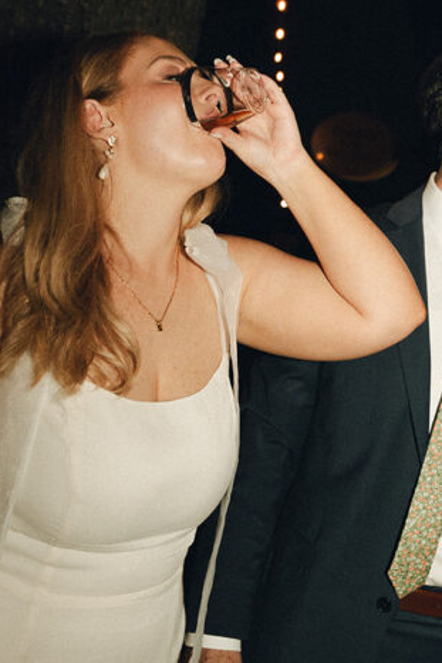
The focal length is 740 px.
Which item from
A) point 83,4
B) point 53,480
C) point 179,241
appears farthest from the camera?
point 83,4

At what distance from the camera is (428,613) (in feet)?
6.86

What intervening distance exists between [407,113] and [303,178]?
10.5 meters

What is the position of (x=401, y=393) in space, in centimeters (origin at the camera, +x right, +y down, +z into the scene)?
(50, 17, 208)

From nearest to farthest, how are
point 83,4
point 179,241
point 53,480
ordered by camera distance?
point 53,480, point 179,241, point 83,4

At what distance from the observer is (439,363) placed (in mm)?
2123

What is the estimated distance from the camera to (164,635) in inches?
75.0

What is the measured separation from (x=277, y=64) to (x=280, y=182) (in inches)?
210

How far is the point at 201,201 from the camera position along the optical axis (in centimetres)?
211

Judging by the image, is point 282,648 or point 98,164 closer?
point 98,164

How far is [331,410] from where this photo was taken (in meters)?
2.13

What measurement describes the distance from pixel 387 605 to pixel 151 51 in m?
1.53

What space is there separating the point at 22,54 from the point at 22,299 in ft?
4.10

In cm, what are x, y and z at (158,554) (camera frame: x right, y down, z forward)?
(-13, 48, 179)

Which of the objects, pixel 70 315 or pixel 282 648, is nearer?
pixel 70 315

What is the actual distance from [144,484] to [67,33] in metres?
1.63

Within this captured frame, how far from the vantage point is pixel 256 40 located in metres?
10.2

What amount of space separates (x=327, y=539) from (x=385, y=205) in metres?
1.06

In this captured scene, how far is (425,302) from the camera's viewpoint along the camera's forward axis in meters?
2.16

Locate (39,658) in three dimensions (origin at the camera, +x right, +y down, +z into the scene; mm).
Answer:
(-351, 634, 1696)

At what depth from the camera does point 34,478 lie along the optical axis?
63.9 inches

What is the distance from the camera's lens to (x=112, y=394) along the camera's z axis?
1.68m

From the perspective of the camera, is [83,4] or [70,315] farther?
[83,4]
